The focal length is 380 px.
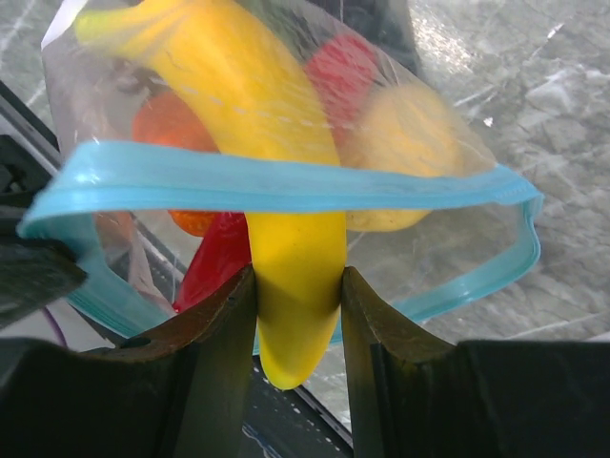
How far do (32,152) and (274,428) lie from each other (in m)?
0.371

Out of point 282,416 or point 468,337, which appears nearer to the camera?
point 468,337

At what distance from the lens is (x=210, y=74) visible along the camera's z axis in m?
0.103

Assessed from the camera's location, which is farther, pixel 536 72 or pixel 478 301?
pixel 478 301

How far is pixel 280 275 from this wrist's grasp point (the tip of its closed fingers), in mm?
25

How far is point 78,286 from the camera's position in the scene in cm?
8.1

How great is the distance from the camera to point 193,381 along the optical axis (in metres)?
0.068

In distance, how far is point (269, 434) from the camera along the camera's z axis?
36.0 centimetres

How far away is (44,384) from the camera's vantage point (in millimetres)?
36

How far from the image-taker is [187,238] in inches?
13.37

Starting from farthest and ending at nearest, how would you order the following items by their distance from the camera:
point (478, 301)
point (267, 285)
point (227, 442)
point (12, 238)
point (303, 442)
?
point (303, 442), point (478, 301), point (267, 285), point (227, 442), point (12, 238)

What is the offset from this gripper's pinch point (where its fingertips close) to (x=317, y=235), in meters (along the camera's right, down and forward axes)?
(0.007, -0.016, -0.030)

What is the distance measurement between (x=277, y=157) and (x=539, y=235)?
203 millimetres

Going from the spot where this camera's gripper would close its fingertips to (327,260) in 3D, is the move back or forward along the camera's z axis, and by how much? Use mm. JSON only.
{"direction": "back", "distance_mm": 24}

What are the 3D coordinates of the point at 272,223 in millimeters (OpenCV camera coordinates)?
(-13, -1, 117)

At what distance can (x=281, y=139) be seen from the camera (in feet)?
0.341

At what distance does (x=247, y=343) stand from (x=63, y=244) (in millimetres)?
61

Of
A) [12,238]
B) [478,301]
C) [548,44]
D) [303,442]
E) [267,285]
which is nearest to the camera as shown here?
[12,238]

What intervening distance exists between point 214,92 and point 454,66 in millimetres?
180

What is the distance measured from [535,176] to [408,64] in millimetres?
105

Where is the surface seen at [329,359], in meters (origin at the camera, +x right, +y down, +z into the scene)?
(0.014, 0.112, 0.318)

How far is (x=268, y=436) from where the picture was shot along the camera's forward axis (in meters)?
0.361

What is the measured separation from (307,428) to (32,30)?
448 millimetres

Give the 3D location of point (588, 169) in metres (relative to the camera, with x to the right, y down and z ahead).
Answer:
(0.162, -0.034, 0.217)

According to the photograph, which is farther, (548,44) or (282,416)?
(282,416)

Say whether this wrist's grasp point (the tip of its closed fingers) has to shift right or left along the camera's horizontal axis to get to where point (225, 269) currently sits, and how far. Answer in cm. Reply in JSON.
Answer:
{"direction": "left", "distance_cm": 3.3}

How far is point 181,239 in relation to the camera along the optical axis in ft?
1.124
